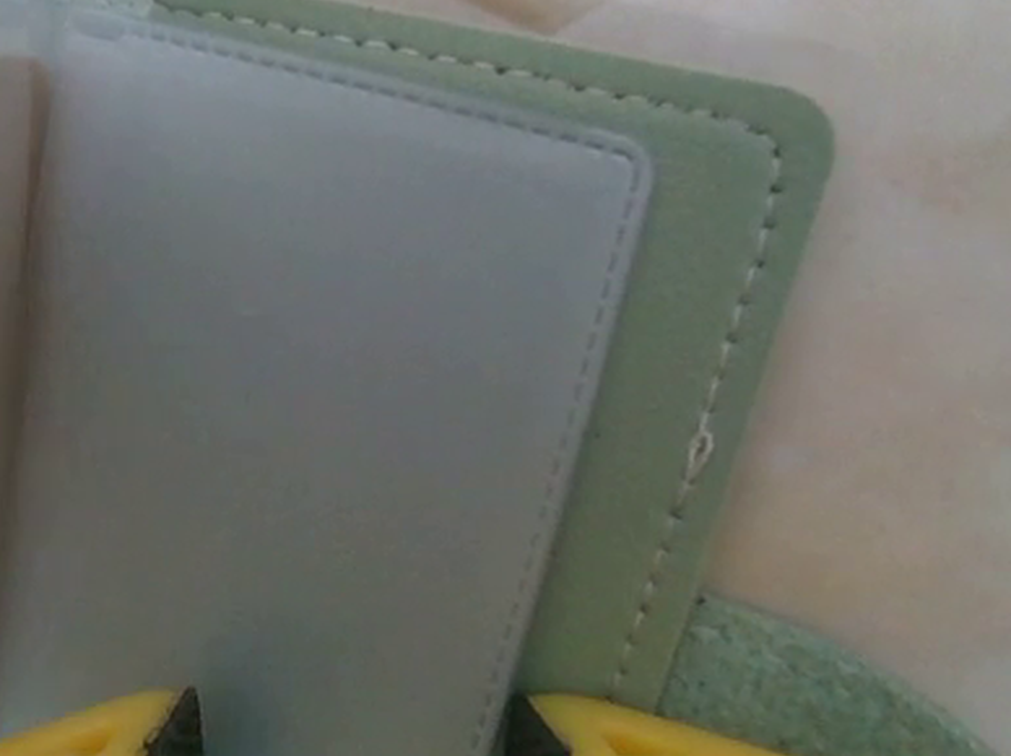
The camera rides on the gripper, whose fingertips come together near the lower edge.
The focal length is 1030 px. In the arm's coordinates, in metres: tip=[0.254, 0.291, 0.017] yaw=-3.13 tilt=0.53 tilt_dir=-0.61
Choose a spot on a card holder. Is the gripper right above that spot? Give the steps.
Card holder: at (708, 372)
Where the gripper would land: (375, 726)
Offset right in the image ≈ 0.028 m
Offset up in the image ≈ 0.035 m
Image right, in the arm's axes = (cos(yaw), sin(yaw)) = (cos(-3.13), sin(-3.13)) = (-1.000, -0.012)
Image up, in the arm's axes = (-sin(yaw), cos(yaw)) = (0.012, -1.000)
Move = offset right * image right + offset up * image up = 0.028 * (-1.000, -0.012) + 0.035 * (0.012, -1.000) = (-0.028, -0.035) m
Goal = tip + move = (0.254, 0.291) + (-0.028, -0.035) = (0.226, 0.256) m
Length of the move = sqrt((-0.028)^2 + (-0.035)^2) = 0.045 m
Lined up (within 0.02 m)? 0.045 >= 0.02, so no
